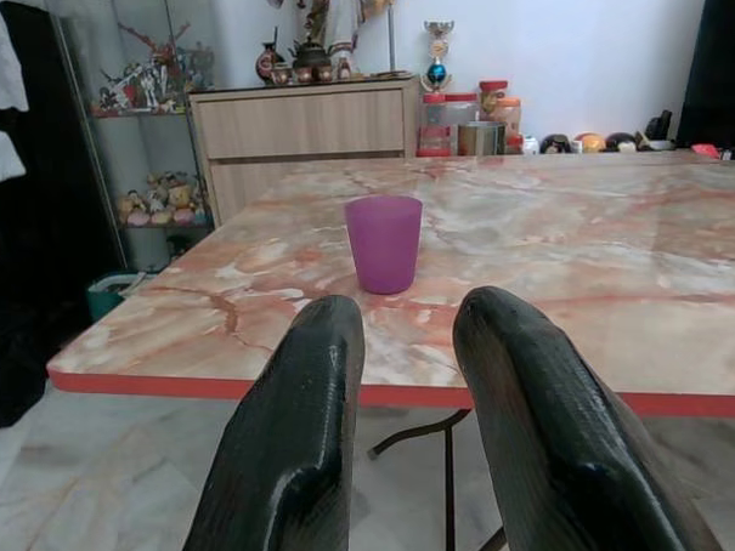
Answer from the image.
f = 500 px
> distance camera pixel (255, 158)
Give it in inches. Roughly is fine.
About 48 in
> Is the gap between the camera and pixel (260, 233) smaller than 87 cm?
Yes
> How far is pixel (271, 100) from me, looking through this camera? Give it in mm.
About 1161 mm
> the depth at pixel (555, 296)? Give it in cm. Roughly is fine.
About 41 cm
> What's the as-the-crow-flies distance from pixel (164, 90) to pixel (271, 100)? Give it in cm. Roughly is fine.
About 52 cm
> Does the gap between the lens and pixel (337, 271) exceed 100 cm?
No
